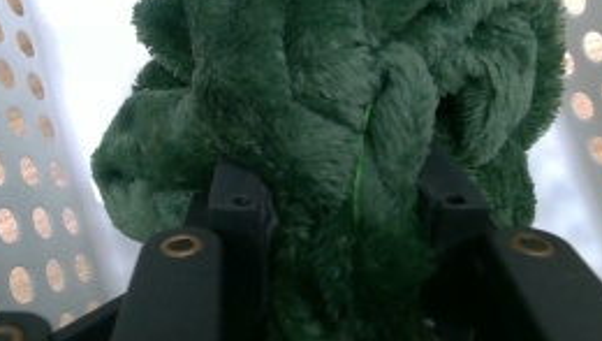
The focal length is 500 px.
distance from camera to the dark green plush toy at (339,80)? 7.4 centimeters from the camera.
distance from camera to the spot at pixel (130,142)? 11.0 centimeters from the camera.
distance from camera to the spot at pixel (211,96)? 8.0 centimeters from the camera.
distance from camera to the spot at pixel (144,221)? 11.6 centimeters from the camera.
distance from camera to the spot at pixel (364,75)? 7.5 centimeters from the camera.
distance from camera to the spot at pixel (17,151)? 12.9 centimeters from the camera.
